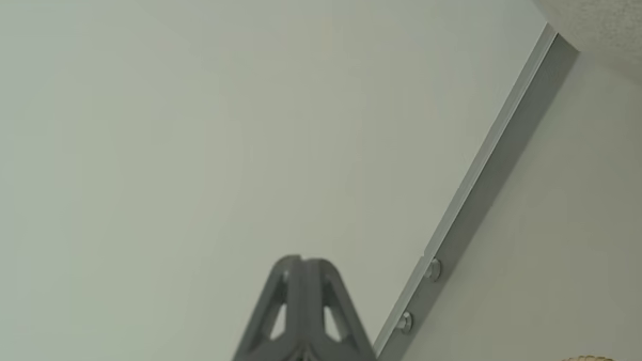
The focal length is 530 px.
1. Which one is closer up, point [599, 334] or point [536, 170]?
point [599, 334]
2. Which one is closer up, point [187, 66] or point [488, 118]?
point [187, 66]
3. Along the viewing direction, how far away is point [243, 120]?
63.1 centimeters
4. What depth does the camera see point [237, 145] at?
64.3 centimeters
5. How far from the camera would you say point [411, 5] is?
61.4 centimeters
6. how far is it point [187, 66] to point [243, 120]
8.8 centimeters
